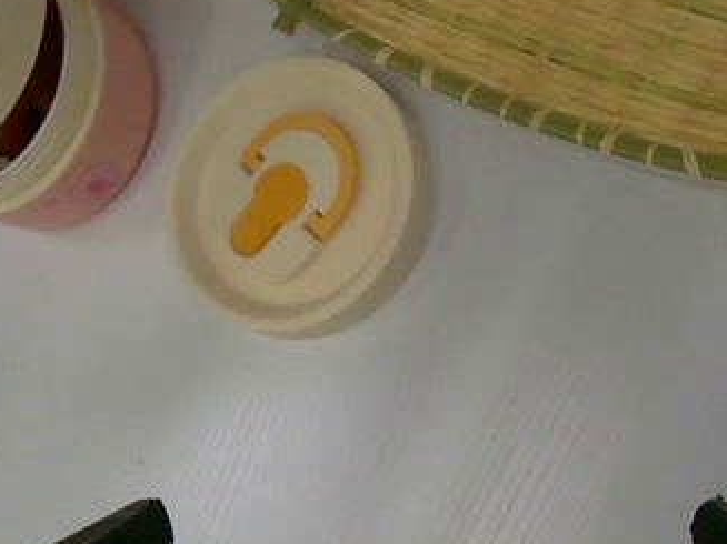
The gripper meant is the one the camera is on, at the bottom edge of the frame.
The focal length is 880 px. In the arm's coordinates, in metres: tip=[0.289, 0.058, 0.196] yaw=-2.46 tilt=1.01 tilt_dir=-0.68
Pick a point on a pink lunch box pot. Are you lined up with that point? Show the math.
Pink lunch box pot: at (103, 136)
Spot straight below the gripper: (585, 503)
Gap right in the picture ~ -0.197 m
Gap up in the picture ~ 0.153 m
Picture right, in the arm's axes = (cos(yaw), sin(yaw)) = (cos(-2.46), sin(-2.46)) = (-0.777, -0.630)
Picture up, in the arm's axes = (-sin(yaw), cos(yaw)) = (0.630, -0.777)
Move = gap right * picture right + gap up * picture up = -0.197 * (-0.777, -0.630) + 0.153 * (0.630, -0.777) = (0.249, 0.005) m
New position = tip + move = (0.289, 0.058) + (0.249, 0.005) = (0.538, 0.063) m
Distance to move = sqrt(0.249**2 + 0.005**2) = 0.249 m
Lined up (within 0.02 m)? 0.249 >= 0.02, so no
